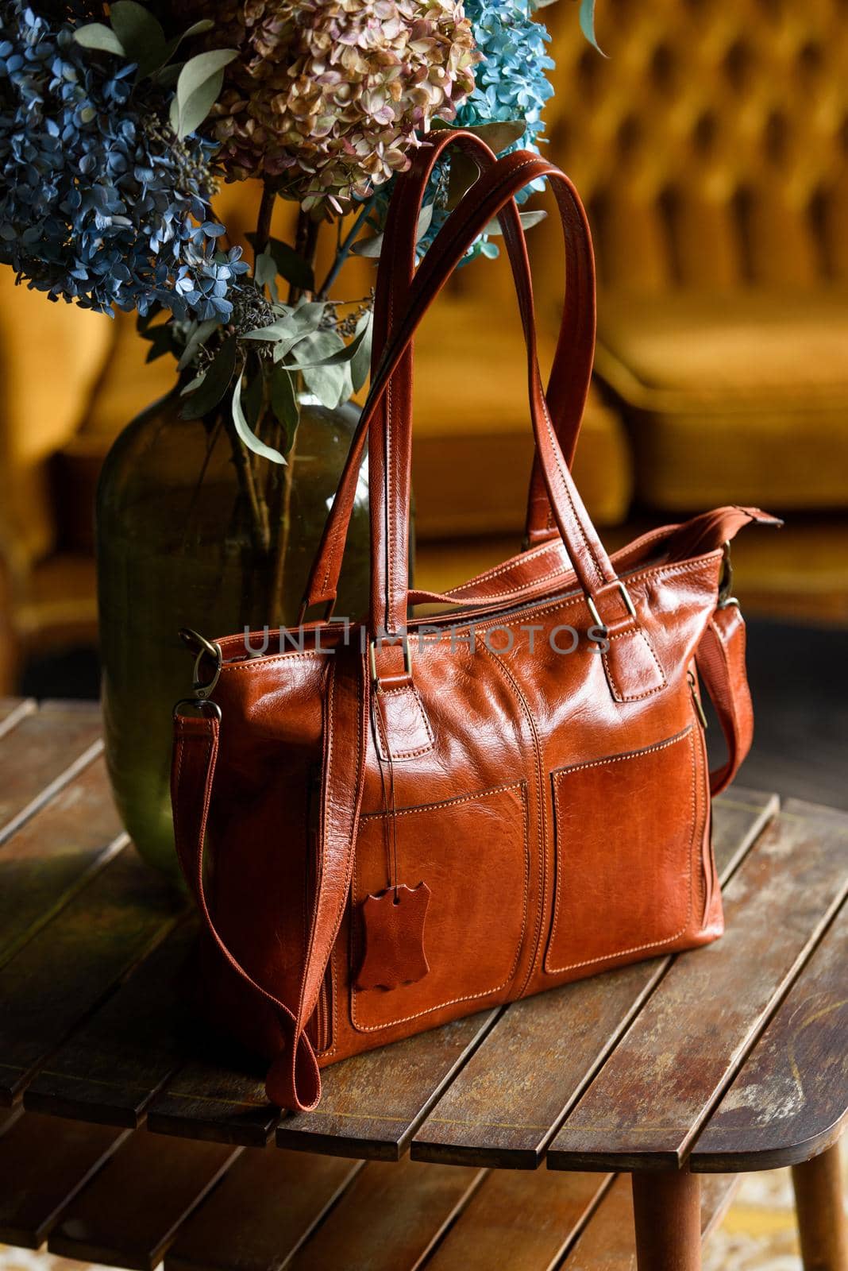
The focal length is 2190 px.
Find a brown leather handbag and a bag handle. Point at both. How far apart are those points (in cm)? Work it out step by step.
Brown leather handbag: at (462, 728), depth: about 143.9 cm
Bag handle: at (398, 400), depth: about 142.0 cm
Offset across the image: about 21.6 cm
Depth offset = 143.9 - 142.0 = 1.9 cm
Total distance = sqrt(offset across the image^2 + depth offset^2) = sqrt(21.6^2 + 1.9^2) = 21.7 cm
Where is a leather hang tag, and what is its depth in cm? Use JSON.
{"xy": [394, 937], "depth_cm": 142.1}
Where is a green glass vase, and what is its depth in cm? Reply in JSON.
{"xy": [203, 575], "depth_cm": 153.9}
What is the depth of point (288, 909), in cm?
140.1
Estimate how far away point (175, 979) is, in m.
1.55
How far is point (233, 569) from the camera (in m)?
1.54
